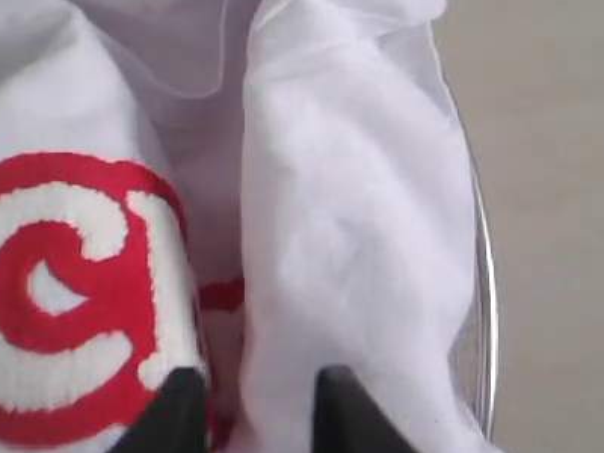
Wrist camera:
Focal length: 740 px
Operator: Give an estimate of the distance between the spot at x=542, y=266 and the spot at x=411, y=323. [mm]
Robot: It comes to 128 millimeters.
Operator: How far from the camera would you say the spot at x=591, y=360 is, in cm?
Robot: 30.7 centimeters.
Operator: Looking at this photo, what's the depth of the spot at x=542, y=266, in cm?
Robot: Its depth is about 31.8 centimeters.
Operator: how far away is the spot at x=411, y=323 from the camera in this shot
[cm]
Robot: 21.2 centimeters, roughly.
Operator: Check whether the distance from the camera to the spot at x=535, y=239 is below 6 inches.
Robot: no
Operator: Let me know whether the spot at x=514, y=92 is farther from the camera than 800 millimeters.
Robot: no
